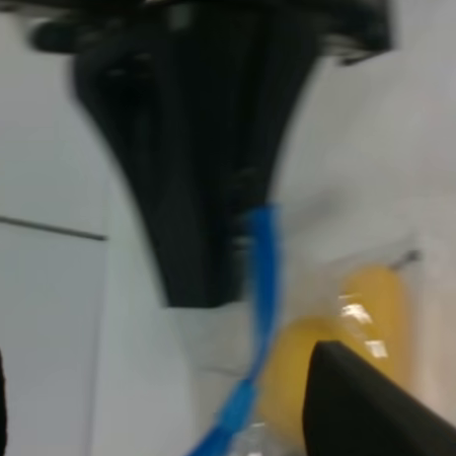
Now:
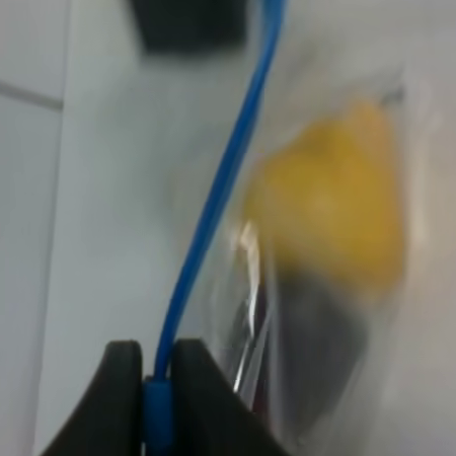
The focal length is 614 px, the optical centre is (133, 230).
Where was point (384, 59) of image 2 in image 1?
[381, 241]
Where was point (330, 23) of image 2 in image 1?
[332, 204]
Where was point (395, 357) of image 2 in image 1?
out of view
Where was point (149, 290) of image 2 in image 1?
[190, 440]
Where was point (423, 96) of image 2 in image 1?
[417, 278]
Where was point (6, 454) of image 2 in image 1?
out of view
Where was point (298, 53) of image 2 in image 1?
[306, 227]
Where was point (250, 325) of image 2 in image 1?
out of view
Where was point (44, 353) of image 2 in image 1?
out of view
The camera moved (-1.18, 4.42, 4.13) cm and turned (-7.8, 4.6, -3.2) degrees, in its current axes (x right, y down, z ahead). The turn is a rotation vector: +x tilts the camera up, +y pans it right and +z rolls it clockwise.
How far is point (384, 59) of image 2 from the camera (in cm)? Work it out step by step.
Match in image 1: (381, 241)
Lens distortion: small
With the camera's turn undone = (381, 241) rotated by (7.8, -4.6, 3.2) degrees = (328, 170)
Disparity in y = 170 - 59 = 111 px
Pixels from centre = 170 - 230 = -60 px
Depth = (focal length · move down - pixels from centre · move ahead) / disparity = (614 · 4.42 - (-60) · 4.13) / 111 = (2713.88 - (-247.8)) / 111 = 2961.68 / 111 = 26.7 cm
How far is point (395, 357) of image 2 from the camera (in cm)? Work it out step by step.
Match in image 1: out of view, so can't triangulate
Estimated depth ≈ 25.0 cm
